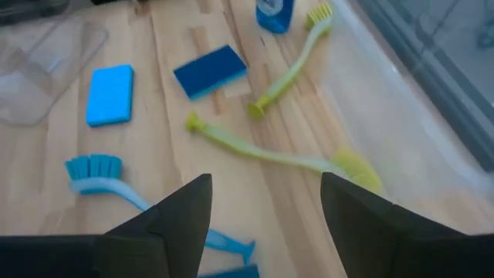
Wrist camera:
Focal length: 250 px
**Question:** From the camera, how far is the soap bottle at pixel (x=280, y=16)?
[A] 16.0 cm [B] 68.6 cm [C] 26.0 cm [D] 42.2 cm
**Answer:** [D] 42.2 cm

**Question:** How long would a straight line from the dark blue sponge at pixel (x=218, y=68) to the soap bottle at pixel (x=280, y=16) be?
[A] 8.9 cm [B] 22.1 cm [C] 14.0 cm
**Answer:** [C] 14.0 cm

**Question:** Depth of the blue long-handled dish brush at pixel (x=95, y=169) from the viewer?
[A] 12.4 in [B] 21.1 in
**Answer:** [A] 12.4 in

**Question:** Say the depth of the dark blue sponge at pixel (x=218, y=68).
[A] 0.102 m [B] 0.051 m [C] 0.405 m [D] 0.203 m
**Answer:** [C] 0.405 m

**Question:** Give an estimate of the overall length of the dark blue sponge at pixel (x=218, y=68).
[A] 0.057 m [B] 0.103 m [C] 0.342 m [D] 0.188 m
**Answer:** [B] 0.103 m

